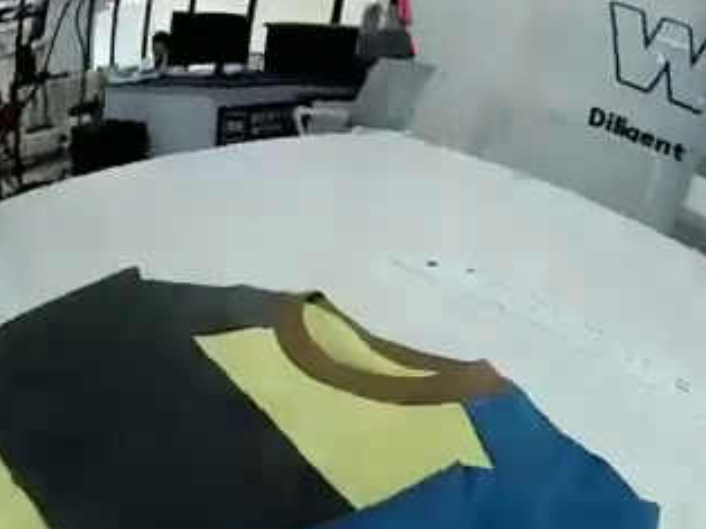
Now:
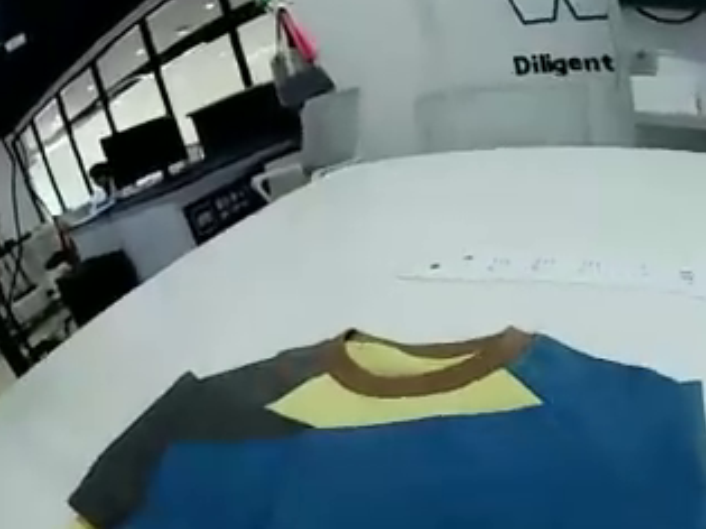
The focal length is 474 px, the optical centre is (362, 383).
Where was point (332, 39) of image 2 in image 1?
[433, 13]
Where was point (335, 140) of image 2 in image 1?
[390, 105]
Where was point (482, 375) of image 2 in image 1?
[434, 401]
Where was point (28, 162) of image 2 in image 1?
[98, 5]
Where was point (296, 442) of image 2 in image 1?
[207, 391]
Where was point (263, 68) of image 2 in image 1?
[356, 12]
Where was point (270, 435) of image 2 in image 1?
[183, 372]
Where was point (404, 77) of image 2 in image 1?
[483, 78]
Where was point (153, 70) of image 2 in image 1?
out of view
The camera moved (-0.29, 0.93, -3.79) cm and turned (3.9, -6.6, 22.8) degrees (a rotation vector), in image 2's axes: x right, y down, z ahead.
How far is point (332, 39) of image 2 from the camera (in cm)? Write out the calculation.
Match in image 1: (433, 13)
Lens distortion: too large to triangulate
Estimated depth ~ 211.9 cm
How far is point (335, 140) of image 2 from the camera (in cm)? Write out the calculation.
Match in image 1: (390, 105)
Lens distortion: too large to triangulate
Estimated depth ~ 202.9 cm
